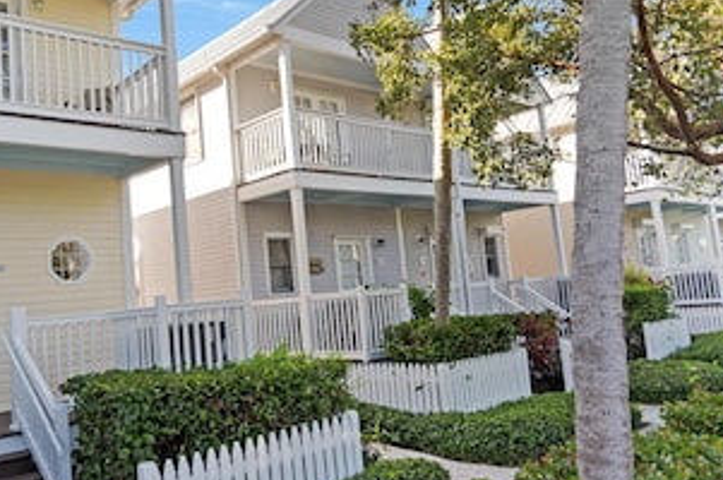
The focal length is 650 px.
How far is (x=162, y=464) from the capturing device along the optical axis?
5.26m

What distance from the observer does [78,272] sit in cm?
861

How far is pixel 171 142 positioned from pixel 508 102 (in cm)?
414

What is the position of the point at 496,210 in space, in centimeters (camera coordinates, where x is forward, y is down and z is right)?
(1855, -85, 340)

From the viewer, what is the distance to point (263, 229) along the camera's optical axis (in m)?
13.4

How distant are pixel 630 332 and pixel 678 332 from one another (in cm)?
135

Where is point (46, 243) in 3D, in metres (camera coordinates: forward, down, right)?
(8.28, 0.05, -4.31)

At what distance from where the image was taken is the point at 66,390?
5.79 metres

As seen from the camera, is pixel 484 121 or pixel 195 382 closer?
pixel 195 382

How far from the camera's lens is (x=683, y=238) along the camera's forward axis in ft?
96.3

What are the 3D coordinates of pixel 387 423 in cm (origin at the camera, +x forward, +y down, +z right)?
(912, 246, 26)

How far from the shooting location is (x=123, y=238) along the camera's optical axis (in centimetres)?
914

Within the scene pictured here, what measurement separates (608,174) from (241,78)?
37.5ft

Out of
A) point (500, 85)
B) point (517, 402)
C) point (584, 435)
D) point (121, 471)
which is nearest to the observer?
point (584, 435)

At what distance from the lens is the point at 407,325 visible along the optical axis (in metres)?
10.5

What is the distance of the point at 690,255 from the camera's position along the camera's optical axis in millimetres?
29892

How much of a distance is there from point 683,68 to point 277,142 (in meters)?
6.57

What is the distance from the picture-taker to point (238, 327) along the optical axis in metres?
8.15

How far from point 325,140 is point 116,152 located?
560 centimetres

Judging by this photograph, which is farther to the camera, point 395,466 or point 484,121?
point 484,121

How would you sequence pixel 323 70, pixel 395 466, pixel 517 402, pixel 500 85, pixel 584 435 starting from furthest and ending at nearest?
pixel 323 70
pixel 517 402
pixel 500 85
pixel 395 466
pixel 584 435

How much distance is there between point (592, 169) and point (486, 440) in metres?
5.73

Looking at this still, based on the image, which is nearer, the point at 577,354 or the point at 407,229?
the point at 577,354
